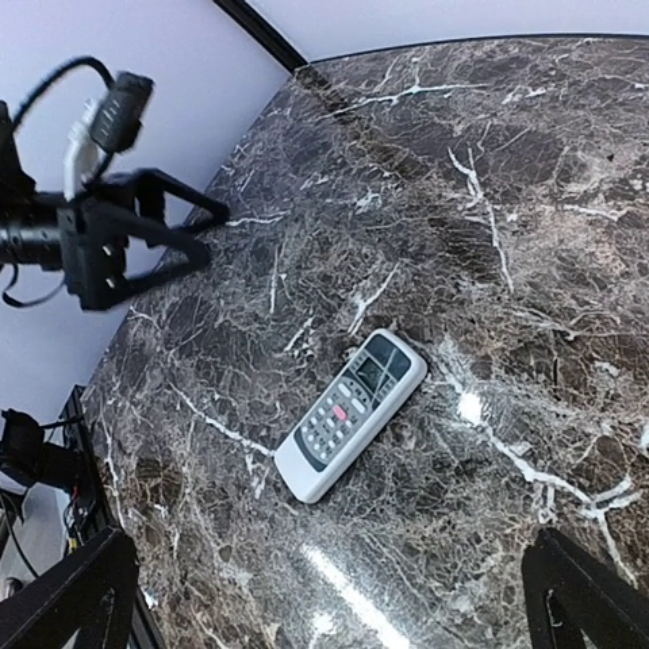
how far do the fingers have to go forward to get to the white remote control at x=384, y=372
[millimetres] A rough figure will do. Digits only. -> 207
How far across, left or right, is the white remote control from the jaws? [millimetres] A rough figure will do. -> 35 to the right
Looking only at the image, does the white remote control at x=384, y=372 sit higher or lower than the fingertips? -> higher
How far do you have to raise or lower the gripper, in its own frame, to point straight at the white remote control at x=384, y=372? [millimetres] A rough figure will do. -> 76 down
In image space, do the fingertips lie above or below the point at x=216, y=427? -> below
